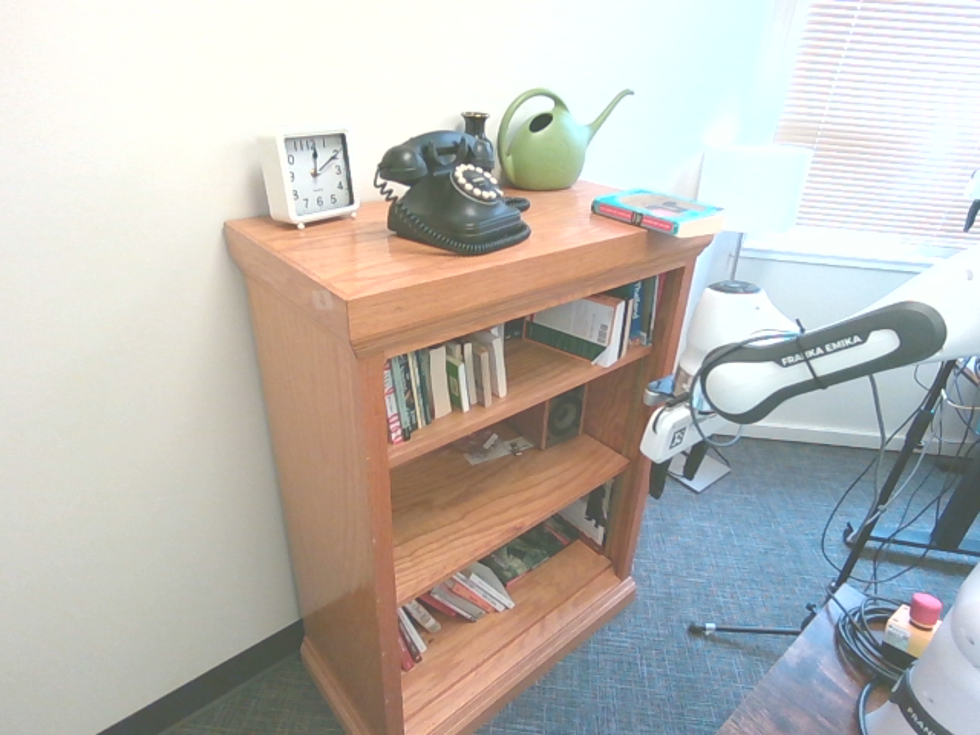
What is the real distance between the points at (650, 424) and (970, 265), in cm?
40.4
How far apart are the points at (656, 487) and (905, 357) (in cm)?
42.0
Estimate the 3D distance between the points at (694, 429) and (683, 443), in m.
0.026
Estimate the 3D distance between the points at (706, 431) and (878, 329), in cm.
34.8
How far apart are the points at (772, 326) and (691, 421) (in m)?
0.182
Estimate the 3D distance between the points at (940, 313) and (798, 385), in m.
0.145
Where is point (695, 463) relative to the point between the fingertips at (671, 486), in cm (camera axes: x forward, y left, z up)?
0.1, -4.0, 3.7
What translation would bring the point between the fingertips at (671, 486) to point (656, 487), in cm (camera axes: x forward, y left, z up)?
-4.1, 3.6, 0.6
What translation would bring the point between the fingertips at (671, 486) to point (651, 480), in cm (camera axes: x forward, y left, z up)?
-4.0, 4.2, 1.7
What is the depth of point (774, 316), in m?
0.786
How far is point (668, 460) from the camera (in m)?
0.910
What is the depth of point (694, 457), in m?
0.990
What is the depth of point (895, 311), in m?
0.608
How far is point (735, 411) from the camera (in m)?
0.726
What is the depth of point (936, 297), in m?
0.598
